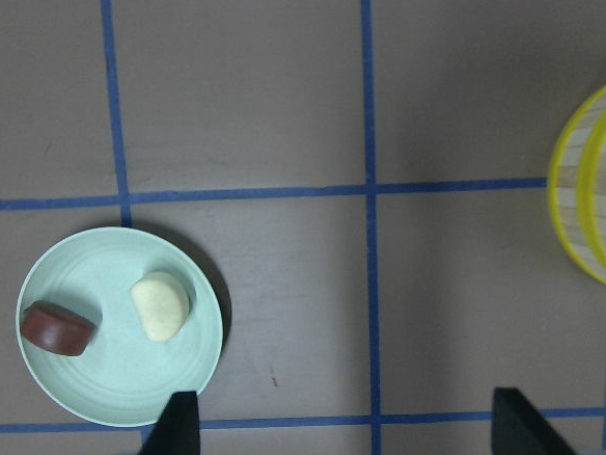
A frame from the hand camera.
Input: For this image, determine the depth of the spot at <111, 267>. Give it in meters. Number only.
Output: 0.479
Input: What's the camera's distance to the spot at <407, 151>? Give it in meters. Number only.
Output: 0.460
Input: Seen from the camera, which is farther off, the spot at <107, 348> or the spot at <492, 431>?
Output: spot at <107, 348>
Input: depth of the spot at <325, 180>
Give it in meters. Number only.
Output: 0.465
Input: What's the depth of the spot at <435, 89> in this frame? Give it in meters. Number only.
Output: 0.451
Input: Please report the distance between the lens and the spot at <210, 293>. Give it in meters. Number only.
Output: 0.456
